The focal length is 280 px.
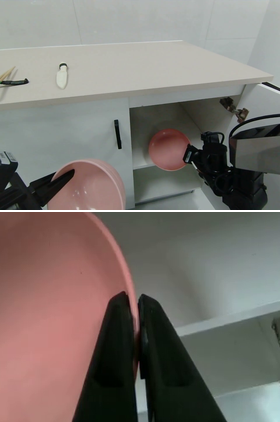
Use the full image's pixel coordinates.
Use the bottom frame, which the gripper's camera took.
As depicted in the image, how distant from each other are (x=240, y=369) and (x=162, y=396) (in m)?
0.412

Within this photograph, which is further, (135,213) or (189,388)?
(135,213)

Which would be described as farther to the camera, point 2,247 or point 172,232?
point 172,232

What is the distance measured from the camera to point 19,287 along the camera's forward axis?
0.171m

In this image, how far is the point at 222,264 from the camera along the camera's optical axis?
8.53 inches

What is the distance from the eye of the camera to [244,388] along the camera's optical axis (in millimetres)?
449

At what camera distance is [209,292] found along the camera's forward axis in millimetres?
210

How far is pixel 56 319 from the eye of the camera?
0.161 m

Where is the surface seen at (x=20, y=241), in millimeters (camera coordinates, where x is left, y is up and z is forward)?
(76, 48, 168)

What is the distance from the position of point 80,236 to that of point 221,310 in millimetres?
114

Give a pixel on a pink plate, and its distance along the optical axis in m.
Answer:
(23,319), 0.170 m

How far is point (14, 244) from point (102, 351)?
11.9 centimetres

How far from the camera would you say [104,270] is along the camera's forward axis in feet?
0.463

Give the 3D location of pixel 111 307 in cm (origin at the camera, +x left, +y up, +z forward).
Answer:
(1.2, 0.4, 11.0)

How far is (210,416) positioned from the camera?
7.4 centimetres

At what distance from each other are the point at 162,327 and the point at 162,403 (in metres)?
0.033

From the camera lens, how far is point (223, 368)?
0.461 m

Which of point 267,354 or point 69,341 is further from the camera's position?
point 267,354
